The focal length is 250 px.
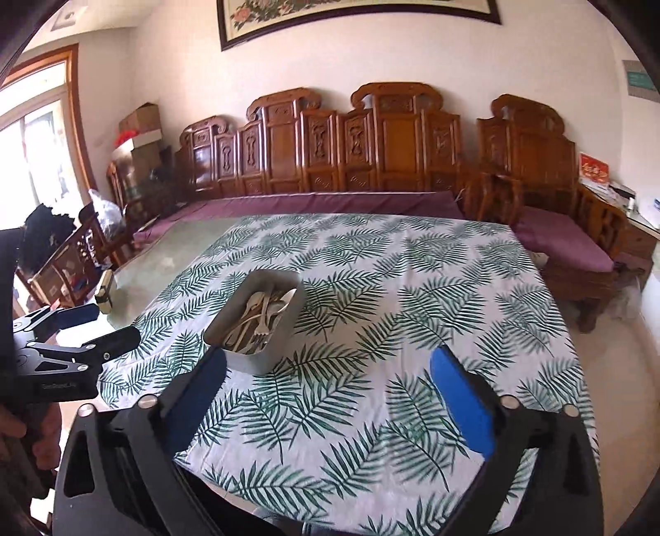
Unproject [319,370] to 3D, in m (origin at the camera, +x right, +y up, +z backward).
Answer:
(-0.014, -0.139, -0.368)

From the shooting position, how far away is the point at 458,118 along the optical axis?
1036 mm

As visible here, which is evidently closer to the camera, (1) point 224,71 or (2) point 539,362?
(2) point 539,362

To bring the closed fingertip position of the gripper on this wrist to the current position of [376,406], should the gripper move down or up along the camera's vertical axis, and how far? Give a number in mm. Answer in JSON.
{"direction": "down", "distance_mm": 135}

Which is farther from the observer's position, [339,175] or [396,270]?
[339,175]

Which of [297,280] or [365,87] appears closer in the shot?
[297,280]

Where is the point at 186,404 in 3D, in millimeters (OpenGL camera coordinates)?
(-54, -48, -77)

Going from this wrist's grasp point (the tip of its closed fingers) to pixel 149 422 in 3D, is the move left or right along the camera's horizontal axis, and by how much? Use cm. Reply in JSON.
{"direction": "left", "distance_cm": 6.0}

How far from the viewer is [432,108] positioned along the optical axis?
41.76 inches

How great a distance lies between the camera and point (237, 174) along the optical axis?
62.14 inches

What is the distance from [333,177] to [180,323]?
1.203 metres

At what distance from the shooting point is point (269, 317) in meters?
0.447

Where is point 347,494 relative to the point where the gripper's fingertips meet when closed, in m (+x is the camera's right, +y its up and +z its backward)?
(0.020, -0.210, -0.083)

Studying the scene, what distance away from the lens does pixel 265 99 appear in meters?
1.292

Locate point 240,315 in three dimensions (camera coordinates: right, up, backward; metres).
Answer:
(-0.172, -0.072, -0.472)

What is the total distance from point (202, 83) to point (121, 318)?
5.936 ft

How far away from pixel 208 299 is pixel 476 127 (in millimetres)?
1508

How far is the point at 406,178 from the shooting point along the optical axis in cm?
127.8

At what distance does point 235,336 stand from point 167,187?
1835 millimetres

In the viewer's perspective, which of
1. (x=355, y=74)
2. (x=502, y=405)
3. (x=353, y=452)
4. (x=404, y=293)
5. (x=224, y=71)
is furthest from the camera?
(x=224, y=71)

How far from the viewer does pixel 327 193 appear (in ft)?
4.491

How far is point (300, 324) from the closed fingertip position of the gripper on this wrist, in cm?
32.8

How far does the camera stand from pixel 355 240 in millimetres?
674

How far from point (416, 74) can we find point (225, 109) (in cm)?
128.7

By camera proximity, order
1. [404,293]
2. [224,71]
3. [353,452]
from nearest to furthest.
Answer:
[353,452] → [404,293] → [224,71]

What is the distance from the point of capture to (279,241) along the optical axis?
0.725 metres

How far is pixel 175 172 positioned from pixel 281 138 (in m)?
1.052
